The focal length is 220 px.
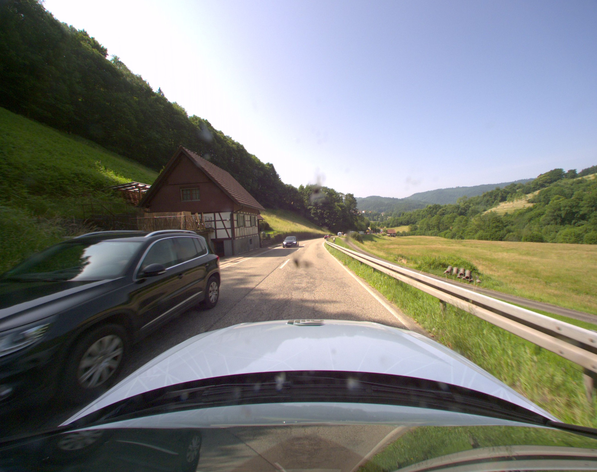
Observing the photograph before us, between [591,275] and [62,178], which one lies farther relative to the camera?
[591,275]

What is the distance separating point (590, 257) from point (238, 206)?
90496 mm

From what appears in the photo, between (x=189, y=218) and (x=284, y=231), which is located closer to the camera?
(x=189, y=218)

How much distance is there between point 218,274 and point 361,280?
15.5 feet

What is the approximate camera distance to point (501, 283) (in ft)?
117

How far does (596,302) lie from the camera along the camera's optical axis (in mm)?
28500

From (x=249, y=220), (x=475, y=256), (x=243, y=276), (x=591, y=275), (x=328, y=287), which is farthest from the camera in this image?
(x=475, y=256)

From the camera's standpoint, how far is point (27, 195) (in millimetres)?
11437

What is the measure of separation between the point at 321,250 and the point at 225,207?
984 centimetres

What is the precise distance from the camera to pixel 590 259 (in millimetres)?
55923

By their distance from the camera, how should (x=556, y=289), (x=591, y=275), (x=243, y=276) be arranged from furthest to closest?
1. (x=591, y=275)
2. (x=556, y=289)
3. (x=243, y=276)

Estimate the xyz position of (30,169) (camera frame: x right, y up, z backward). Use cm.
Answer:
(-1632, 386, -1341)

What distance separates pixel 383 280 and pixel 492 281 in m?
37.9

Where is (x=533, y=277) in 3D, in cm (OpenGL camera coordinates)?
(4319, -796, -4175)

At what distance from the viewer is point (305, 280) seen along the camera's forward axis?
7493 mm

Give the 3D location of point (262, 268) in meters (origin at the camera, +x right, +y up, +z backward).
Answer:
(-1.88, -1.57, -10.40)

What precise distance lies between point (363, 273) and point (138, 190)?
2147 cm

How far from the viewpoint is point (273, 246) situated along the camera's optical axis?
30845mm

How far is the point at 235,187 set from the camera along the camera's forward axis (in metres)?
21.4

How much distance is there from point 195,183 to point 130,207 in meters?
6.31

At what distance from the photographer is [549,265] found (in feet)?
156

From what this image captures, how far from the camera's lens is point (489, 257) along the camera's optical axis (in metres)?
62.0

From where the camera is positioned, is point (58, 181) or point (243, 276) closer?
point (243, 276)
